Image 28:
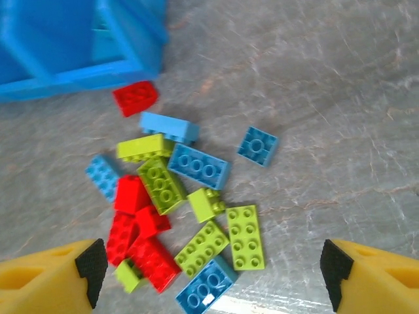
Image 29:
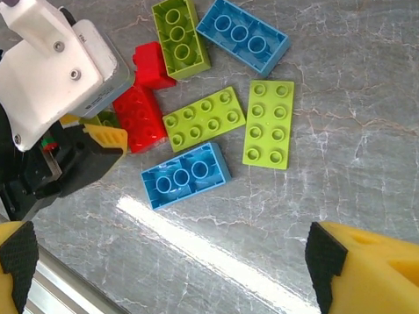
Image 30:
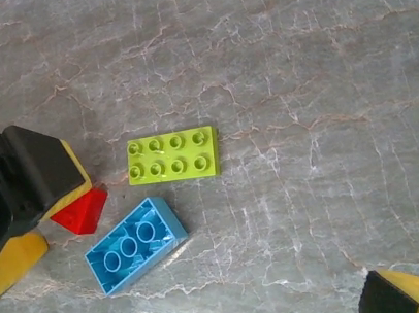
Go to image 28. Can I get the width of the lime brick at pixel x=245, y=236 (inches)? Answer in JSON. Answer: {"estimate_in": 1.3}
